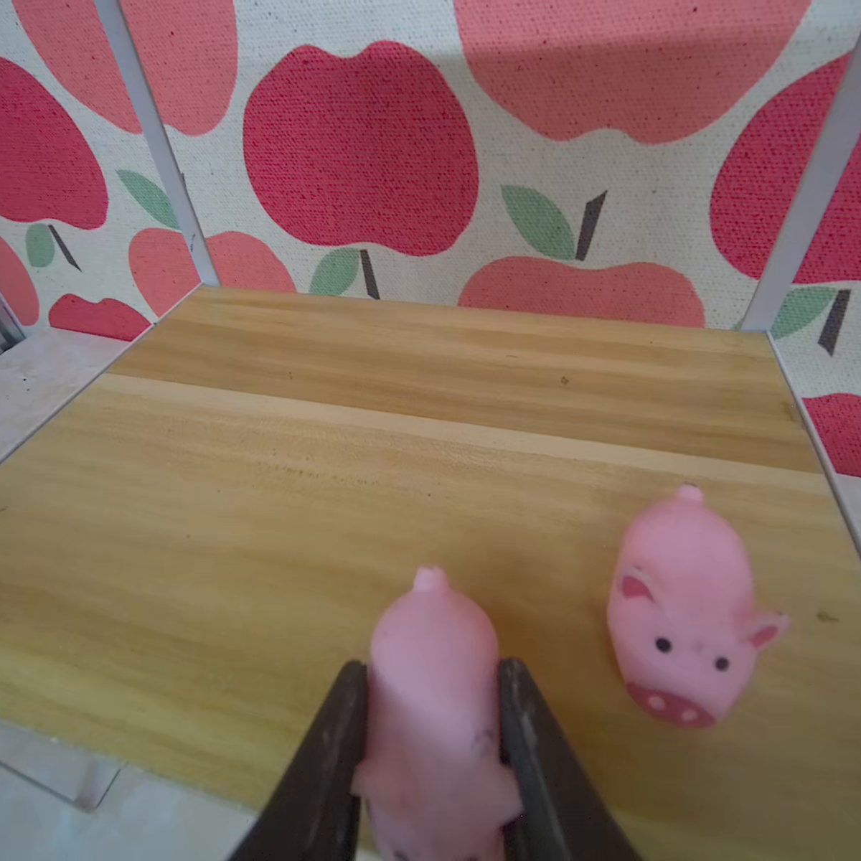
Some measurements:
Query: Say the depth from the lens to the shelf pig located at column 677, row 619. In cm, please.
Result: 10.2 cm or so.
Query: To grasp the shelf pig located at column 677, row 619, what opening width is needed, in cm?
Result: Somewhere near 3.5 cm.
